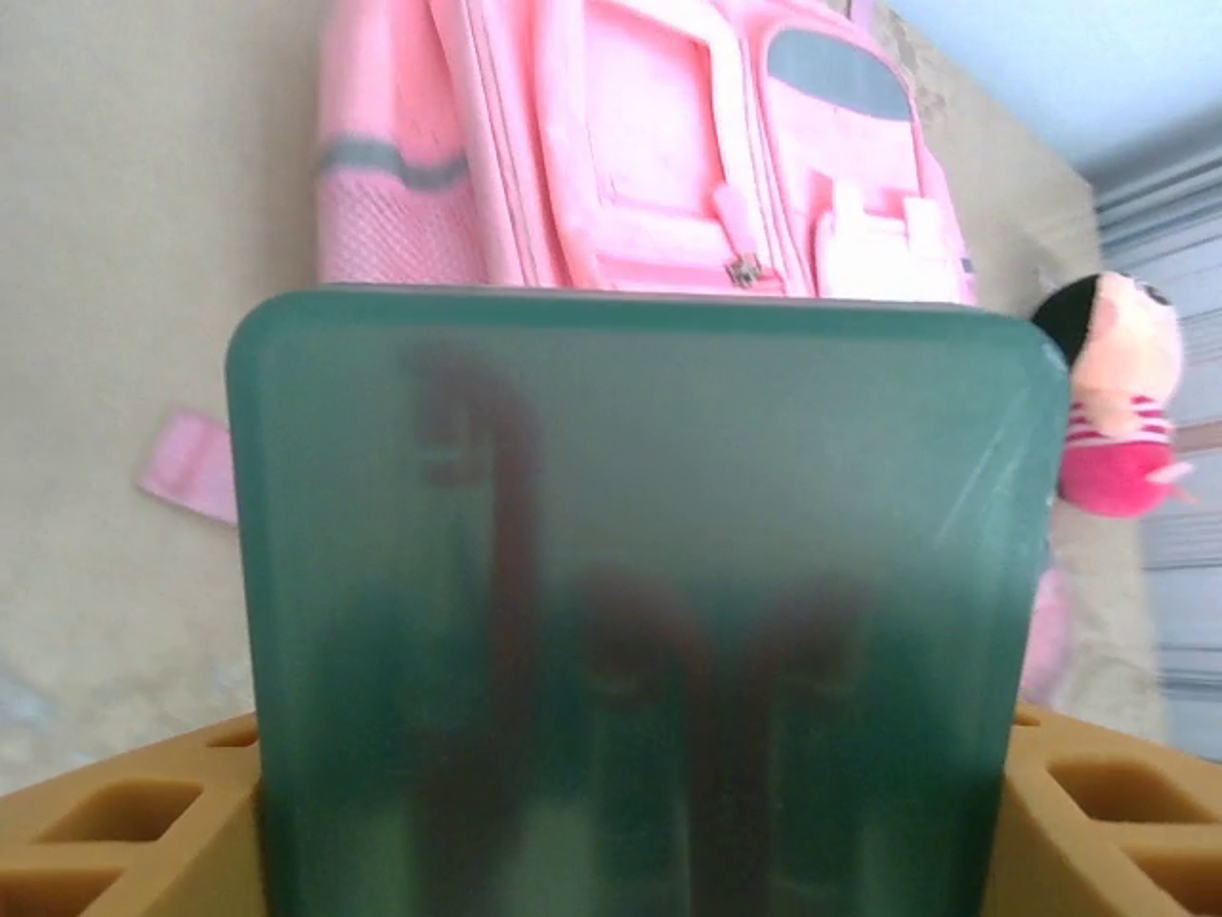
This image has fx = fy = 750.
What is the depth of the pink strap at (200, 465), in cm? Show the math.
Real size ≈ 2.7 cm
Edge pixels: (185, 506), (217, 422)
Size in the image = √((217 - 185)² + (506 - 422)²) = 90 px
Depth = focal length × real size / size in the image = 750 × 2.7 / 90 = 22.5 cm
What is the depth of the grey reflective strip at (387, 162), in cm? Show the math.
Real size ≈ 4.1 cm
Edge pixels: (323, 152), (462, 175)
Size in the image = √((462 - 323)² + (175 - 152)²) = 141 px
Depth = focal length × real size / size in the image = 750 × 4.1 / 141 = 21.8 cm
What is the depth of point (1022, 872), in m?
0.060
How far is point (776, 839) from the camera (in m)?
0.063
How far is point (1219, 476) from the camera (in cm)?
67.3
